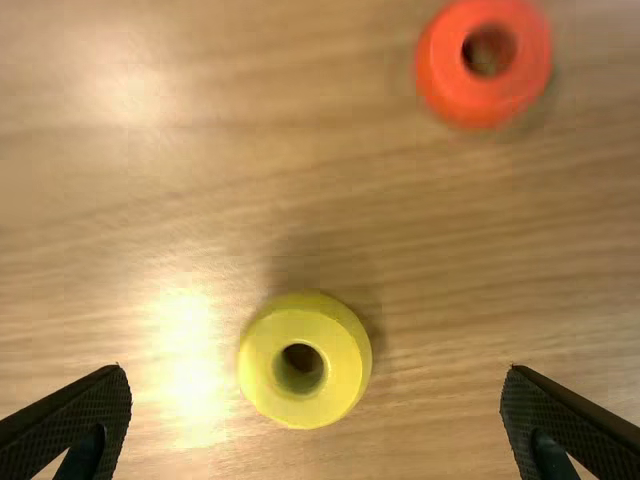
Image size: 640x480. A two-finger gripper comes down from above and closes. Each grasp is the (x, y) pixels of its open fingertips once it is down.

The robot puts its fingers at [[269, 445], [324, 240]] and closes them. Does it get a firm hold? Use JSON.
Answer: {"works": true}

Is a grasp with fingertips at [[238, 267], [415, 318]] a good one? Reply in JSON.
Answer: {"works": false, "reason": "slips"}

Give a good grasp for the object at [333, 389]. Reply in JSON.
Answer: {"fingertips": [[223, 321], [396, 376]]}

